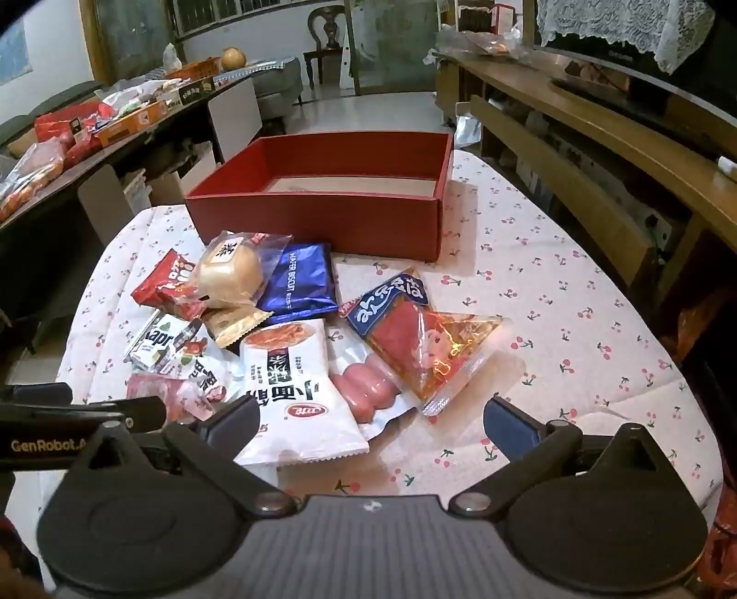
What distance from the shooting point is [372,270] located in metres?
0.317

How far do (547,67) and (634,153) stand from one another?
0.785 meters

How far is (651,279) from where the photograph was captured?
0.896 ft

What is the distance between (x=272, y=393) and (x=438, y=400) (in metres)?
0.097

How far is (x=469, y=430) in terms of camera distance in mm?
206

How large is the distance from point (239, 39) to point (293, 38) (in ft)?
1.968

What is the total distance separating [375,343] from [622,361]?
203 millimetres

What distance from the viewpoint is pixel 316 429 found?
172 mm

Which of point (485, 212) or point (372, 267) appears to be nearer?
point (372, 267)

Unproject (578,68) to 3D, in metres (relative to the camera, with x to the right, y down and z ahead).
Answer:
(0.620, -0.753, 0.676)

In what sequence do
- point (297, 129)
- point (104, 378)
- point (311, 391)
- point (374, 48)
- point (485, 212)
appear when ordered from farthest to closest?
point (374, 48) → point (297, 129) → point (485, 212) → point (104, 378) → point (311, 391)

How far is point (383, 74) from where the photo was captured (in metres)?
2.153

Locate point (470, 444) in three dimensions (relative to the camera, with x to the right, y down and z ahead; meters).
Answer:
(0.062, 0.078, 0.200)

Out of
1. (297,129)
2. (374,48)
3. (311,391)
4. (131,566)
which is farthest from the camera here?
(374,48)

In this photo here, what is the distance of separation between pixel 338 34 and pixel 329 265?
12.101ft

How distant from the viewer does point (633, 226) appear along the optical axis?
272 mm

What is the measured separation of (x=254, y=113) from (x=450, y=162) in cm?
136.6

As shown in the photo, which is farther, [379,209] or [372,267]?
[372,267]

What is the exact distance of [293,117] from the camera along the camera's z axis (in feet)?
6.217

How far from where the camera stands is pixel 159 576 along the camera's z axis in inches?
1.24

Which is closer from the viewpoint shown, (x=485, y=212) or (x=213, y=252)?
(x=213, y=252)

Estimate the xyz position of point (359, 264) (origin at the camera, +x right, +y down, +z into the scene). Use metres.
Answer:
(-0.011, -0.053, 0.324)

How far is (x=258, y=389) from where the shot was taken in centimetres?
19.2
